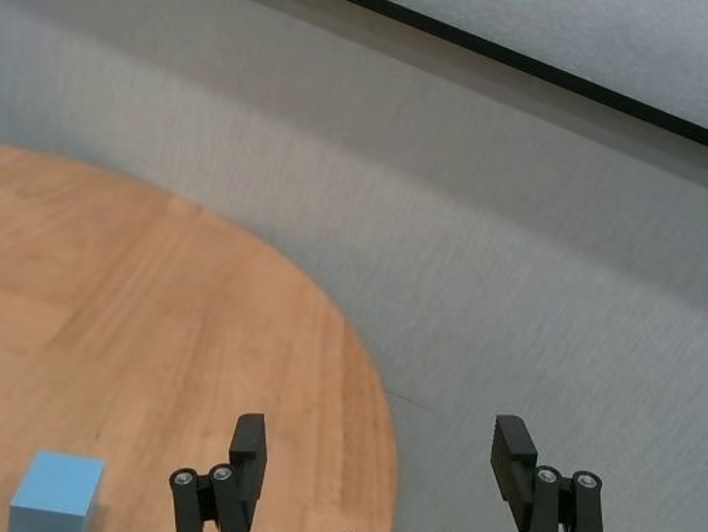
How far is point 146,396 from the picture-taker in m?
0.34

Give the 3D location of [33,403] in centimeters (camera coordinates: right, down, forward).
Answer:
(-17.9, 7.7, 30.3)

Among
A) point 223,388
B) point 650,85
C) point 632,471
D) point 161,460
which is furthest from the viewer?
point 632,471

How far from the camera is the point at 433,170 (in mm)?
524

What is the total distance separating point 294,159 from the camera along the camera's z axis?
55.3 cm

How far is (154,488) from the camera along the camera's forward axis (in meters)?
0.28

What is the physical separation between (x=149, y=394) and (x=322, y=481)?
12.0 cm

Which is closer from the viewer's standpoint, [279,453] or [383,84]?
[279,453]

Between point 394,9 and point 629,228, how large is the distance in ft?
0.91

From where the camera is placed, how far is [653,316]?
0.52 meters

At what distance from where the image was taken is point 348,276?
1.920 ft

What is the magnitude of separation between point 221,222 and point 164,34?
0.19 meters

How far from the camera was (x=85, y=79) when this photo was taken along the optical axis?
0.57m

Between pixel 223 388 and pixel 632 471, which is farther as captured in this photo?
pixel 632 471

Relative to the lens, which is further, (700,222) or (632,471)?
(632,471)

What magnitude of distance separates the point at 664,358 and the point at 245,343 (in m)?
0.40

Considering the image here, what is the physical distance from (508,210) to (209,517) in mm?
439

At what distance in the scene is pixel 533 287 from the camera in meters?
0.54

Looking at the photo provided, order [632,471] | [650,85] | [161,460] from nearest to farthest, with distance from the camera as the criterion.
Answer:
[161,460] < [650,85] < [632,471]

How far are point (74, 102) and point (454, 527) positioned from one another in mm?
651

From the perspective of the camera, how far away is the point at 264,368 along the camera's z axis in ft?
1.31

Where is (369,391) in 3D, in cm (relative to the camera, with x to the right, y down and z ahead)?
(1.2, 9.5, 41.9)

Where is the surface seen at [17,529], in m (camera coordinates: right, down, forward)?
(-0.143, 0.112, 0.229)
